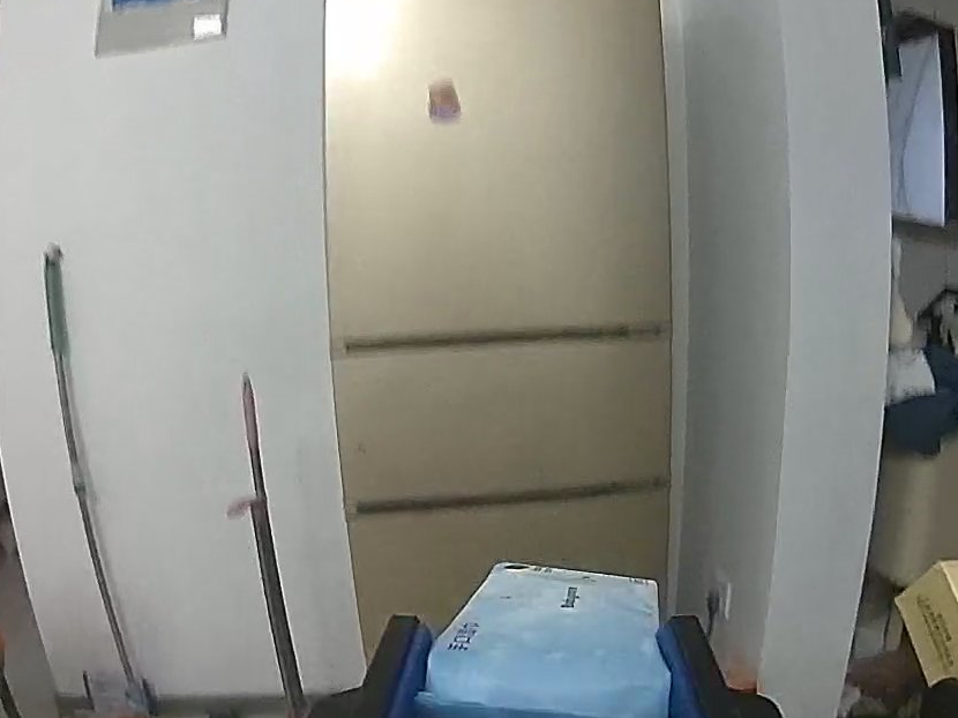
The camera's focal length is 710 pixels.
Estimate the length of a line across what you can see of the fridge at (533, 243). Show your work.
Real span ≈ 51.2 cm
Opposite edges: (328, 251), (670, 239)
Span in pixels = √((670 - 328)² + (251 - 239)²) = 342 px
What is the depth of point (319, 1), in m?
1.277
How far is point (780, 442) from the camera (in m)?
1.277
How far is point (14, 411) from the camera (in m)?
1.343
